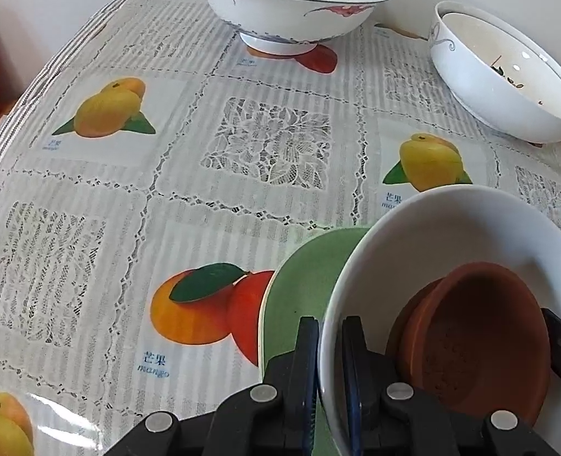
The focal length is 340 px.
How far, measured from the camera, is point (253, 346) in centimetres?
16.4

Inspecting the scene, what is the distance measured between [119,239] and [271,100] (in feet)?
0.485

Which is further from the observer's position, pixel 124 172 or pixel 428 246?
pixel 124 172

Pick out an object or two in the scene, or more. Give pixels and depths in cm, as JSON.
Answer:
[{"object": "white bowl", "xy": [472, 227], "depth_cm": 11.8}, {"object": "blue crane-pattern bowl", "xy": [290, 1], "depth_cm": 19.2}, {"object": "green plate", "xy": [301, 277], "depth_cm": 13.8}, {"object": "fruit-print tablecloth", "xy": [125, 200], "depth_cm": 19.1}]

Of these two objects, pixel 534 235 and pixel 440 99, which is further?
pixel 440 99

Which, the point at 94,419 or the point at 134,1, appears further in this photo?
the point at 134,1

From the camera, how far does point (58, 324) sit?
0.153 metres

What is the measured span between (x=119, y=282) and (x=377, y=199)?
164 millimetres

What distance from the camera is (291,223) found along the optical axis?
19.8cm

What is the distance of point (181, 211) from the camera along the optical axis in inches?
7.59

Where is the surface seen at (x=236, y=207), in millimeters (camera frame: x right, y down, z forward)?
(-26, -12, 198)

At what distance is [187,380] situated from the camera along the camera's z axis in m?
0.151

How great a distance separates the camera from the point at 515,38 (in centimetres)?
29.2

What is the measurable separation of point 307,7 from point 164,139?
0.132m

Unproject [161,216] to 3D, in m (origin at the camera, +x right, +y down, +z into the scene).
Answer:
(-0.069, -0.007, 0.190)

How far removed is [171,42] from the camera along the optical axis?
271 mm

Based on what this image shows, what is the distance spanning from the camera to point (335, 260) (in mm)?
145

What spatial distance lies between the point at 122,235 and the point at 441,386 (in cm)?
17.7
